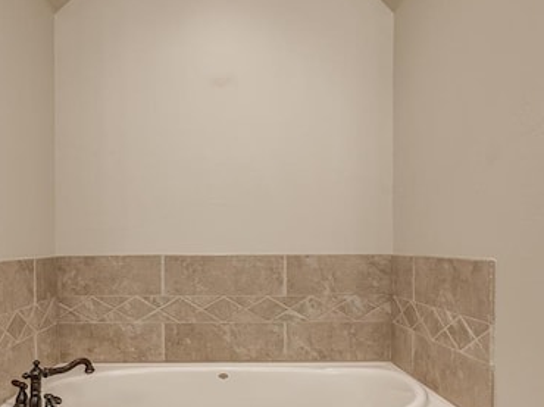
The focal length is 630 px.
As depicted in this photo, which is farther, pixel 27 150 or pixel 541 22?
pixel 27 150

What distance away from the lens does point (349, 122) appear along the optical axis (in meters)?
2.78

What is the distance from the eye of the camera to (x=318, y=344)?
2706mm

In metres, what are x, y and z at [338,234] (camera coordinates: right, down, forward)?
(0.29, 0.14, 2.74)

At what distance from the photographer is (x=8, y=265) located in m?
2.06

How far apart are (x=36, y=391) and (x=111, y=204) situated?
0.98 metres

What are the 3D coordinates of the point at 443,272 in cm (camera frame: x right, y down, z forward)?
(58, 24, 215)

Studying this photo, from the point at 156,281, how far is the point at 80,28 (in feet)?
3.72

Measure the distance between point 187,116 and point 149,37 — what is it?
14.9 inches

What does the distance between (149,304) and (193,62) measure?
3.48ft

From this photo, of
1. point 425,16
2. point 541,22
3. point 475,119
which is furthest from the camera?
point 425,16

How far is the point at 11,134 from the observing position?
2.15m

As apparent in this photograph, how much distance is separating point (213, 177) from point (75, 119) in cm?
64

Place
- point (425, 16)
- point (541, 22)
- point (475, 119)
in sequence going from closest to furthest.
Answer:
point (541, 22) → point (475, 119) → point (425, 16)

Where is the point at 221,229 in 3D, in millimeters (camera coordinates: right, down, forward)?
(-221, 115, 2698)

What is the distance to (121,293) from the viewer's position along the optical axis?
8.69ft

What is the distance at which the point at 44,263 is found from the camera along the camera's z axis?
8.07 feet

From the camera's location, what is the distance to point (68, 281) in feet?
8.65

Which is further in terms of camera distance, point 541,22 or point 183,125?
point 183,125

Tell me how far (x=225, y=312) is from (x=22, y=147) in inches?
41.9

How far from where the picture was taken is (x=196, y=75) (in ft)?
8.94

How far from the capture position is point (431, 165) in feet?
7.65

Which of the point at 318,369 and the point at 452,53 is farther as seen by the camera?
the point at 318,369
